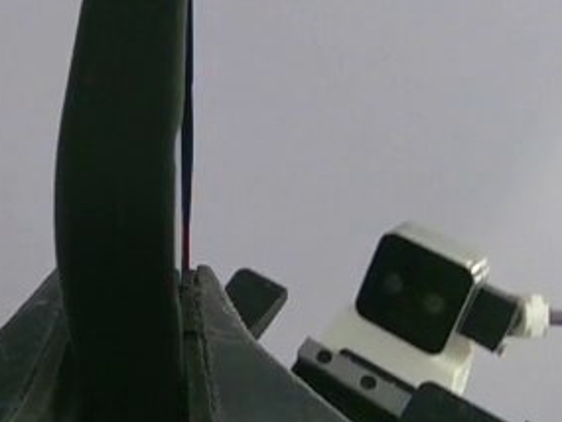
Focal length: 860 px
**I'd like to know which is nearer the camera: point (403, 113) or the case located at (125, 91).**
The case located at (125, 91).

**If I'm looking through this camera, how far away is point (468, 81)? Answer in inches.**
34.1in.

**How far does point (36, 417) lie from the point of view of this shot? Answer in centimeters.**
8.0cm.

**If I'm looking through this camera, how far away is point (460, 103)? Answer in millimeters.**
864mm.

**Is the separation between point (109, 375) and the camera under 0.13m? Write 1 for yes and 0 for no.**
1

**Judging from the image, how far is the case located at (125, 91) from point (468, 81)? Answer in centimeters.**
81.7cm.

